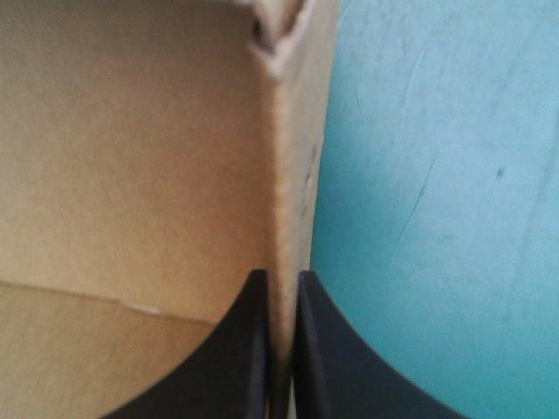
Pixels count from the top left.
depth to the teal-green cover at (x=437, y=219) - 8.3 in
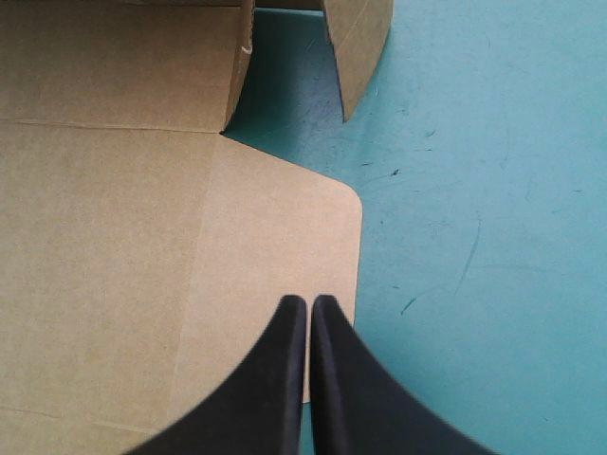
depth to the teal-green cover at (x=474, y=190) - 10.9 in
